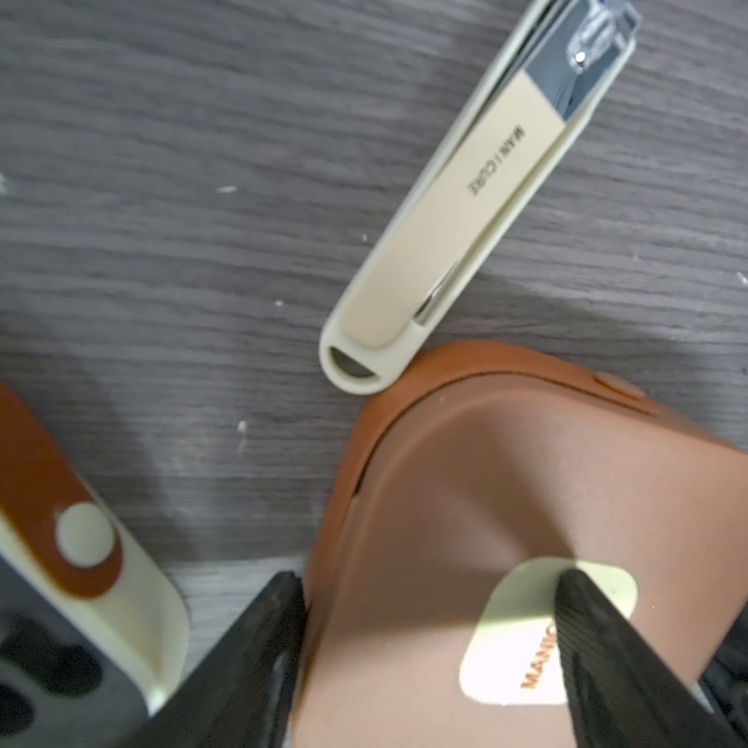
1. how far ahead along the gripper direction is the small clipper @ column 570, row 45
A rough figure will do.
Around 1 inch to go.
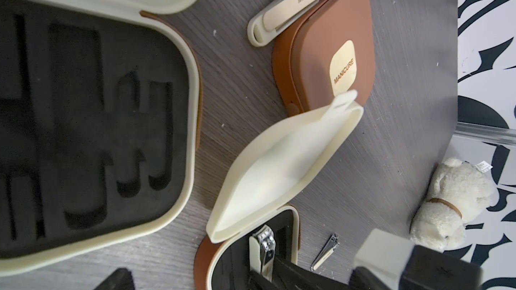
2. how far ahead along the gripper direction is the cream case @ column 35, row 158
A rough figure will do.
Around 1 inch to go.
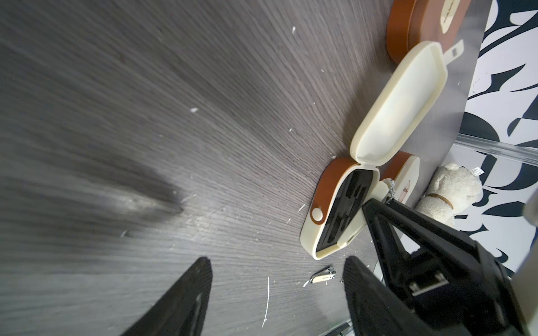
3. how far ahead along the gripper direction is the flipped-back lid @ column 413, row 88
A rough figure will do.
Around 4 inches to go.
